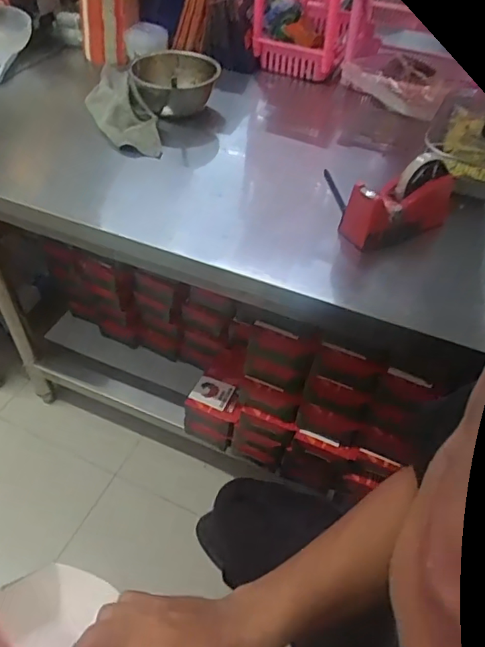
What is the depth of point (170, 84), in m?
0.965
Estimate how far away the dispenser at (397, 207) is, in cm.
74.6
